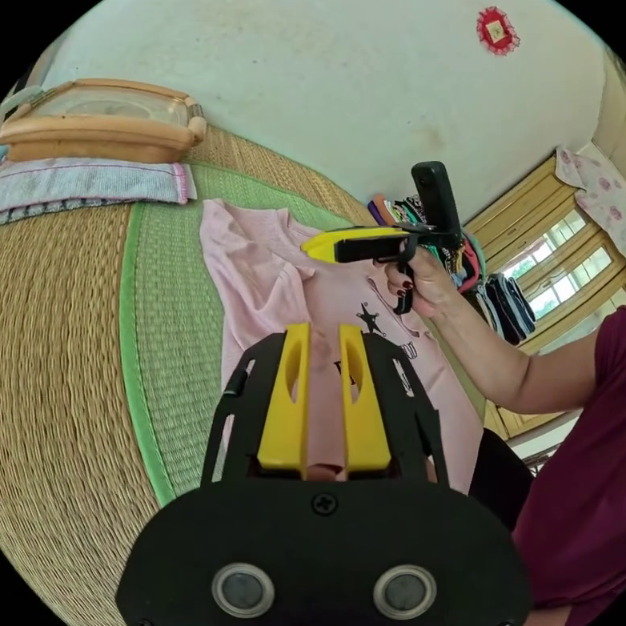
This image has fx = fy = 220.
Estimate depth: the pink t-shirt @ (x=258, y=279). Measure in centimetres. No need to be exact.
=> Maybe 33 cm.
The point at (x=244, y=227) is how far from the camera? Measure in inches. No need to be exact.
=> That's 15 in.
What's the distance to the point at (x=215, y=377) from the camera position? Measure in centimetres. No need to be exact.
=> Looks like 22 cm.
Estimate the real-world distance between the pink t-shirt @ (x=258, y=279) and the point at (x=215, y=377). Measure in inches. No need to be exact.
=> They're about 6 in apart.
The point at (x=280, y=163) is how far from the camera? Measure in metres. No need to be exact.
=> Close to 0.73 m.
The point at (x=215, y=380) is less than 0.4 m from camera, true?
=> Yes
